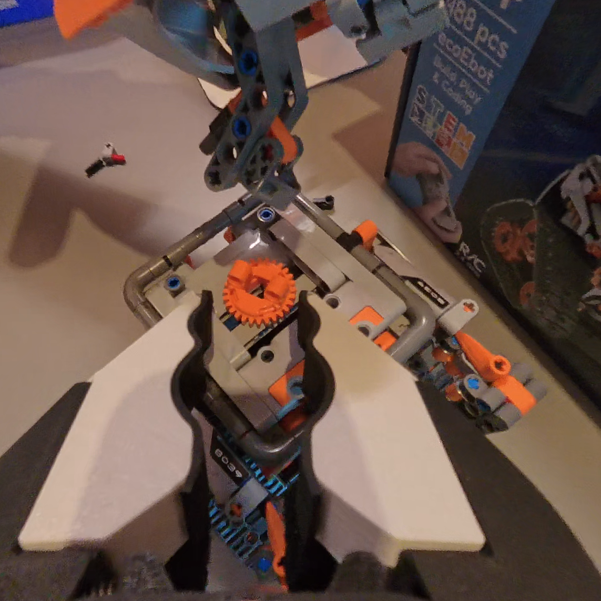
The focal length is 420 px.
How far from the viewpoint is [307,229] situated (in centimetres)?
17.8

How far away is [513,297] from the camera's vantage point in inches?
10.71

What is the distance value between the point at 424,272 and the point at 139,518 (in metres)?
0.269

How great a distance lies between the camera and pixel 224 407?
14.4 cm

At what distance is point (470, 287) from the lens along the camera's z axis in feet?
0.972

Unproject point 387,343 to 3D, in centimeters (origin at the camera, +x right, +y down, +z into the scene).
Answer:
(3.1, 1.6, 16.0)

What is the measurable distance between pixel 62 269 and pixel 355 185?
22.7cm

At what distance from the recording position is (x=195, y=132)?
35.8cm

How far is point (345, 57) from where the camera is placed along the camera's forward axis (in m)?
0.389

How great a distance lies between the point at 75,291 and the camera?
0.291 metres

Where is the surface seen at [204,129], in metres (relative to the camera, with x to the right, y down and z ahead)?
(-0.082, -0.141, 0.359)

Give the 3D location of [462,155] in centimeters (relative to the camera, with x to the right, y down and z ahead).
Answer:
(8.6, -7.7, 24.9)

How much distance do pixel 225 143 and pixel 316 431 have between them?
0.267 ft

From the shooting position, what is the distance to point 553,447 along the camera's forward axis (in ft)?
0.827

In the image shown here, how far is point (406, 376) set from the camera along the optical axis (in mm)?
97
